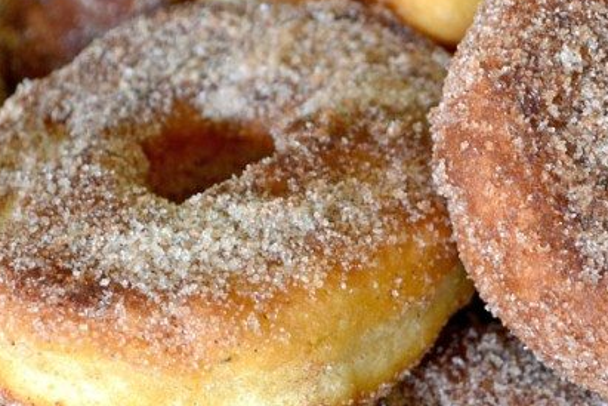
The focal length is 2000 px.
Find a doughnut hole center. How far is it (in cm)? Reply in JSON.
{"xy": [201, 153], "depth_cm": 31.3}
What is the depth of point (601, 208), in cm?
26.7
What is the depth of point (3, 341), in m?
0.274
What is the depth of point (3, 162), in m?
0.297
